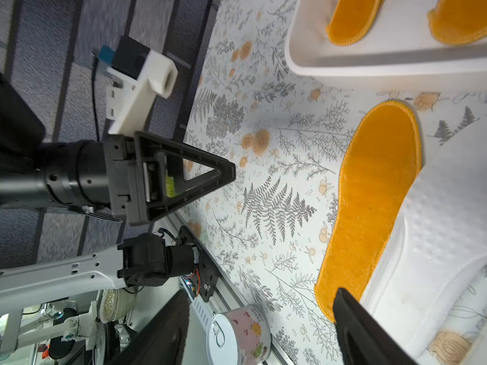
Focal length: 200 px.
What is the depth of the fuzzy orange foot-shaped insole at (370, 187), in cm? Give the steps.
Physical span ≈ 23.0 cm
Endpoints: (318, 303), (407, 107)
Span in pixels = √((407 - 318)² + (303 - 107)²) = 215 px
Distance from the camera = focal length · physical span / span in pixels = 200 · 23.0 / 215 = 21.4 cm
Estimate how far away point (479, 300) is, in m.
0.161
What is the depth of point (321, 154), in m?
0.282
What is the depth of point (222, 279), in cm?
40.2
